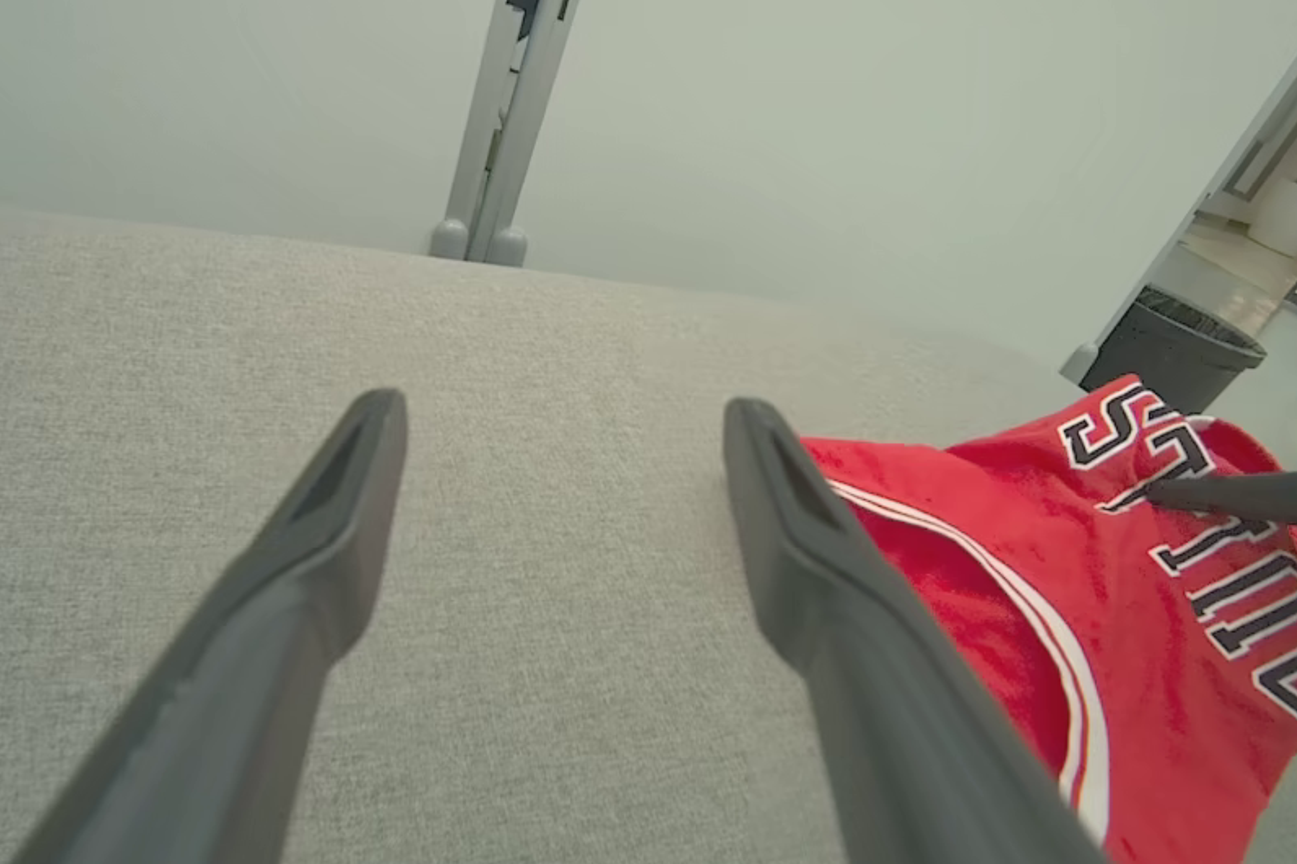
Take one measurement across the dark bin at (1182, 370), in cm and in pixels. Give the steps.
True size: about 18.6 cm
Endpoints: (1113, 332), (1221, 392)
Size in the image = sqrt((1221 - 1113)^2 + (392 - 332)^2) = 124 px
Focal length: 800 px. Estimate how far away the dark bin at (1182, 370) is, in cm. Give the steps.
Depth = focal length * true size / size in the image = 800 * 18.6 / 124 = 120.0 cm
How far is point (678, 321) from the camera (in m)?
0.508
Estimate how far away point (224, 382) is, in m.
0.327
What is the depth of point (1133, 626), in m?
0.306
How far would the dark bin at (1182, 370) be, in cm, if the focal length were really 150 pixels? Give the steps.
Depth = focal length * true size / size in the image = 150 * 18.6 / 124 = 22.5 cm
